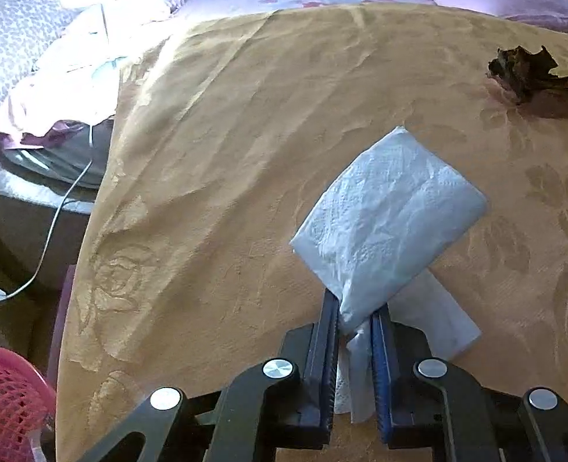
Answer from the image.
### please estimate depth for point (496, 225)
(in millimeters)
144 mm

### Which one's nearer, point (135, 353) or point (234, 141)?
Point (135, 353)

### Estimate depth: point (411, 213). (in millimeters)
101 mm

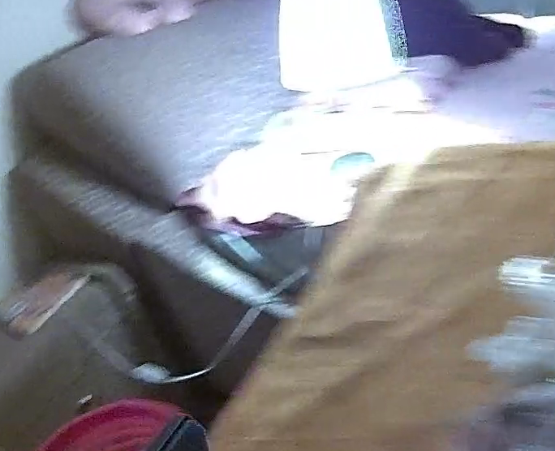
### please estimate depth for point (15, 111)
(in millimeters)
1133 mm

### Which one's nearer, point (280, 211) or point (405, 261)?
Point (405, 261)

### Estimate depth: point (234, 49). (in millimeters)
1297 mm

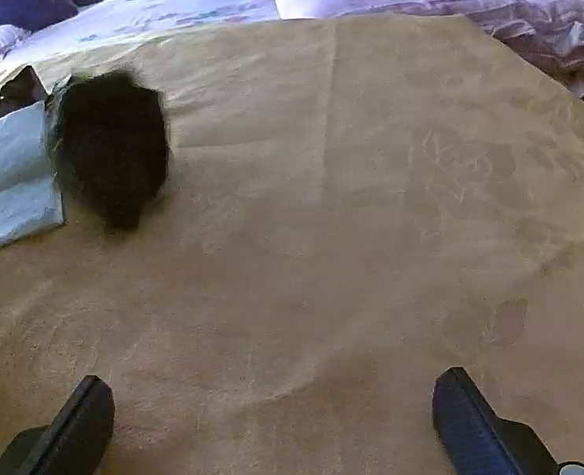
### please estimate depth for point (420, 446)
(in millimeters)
107 mm

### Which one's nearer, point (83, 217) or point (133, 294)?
Point (133, 294)

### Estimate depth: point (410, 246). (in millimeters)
163 mm

